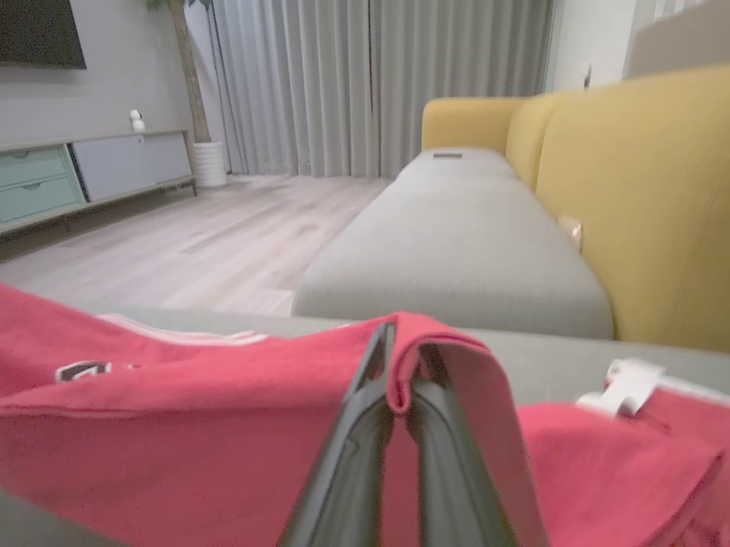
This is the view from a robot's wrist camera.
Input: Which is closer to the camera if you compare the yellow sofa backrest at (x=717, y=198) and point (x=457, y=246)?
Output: The yellow sofa backrest at (x=717, y=198)
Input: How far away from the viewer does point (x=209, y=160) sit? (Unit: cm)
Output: About 332.1 centimetres
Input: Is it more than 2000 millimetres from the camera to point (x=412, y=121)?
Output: Yes
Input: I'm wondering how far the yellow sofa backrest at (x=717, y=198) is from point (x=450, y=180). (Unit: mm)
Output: About 986 millimetres
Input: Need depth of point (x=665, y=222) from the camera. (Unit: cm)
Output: About 49.5 centimetres
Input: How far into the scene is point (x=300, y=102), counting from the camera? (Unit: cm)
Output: About 373.8 centimetres
